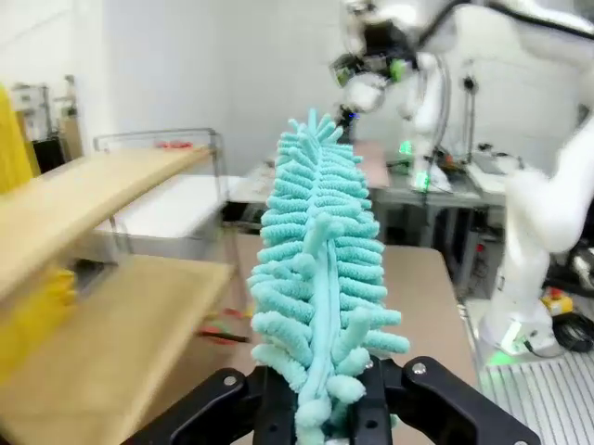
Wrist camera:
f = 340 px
What margin of depth does point x=529, y=346 have over the duster @ x=320, y=269?
about 0.47 meters
Estimate the camera's range to point x=458, y=375.
about 0.47 meters
How far does the camera sit from point x=478, y=296?
about 2.04 meters
what is distance of point x=315, y=404 to the camera
about 0.08 meters
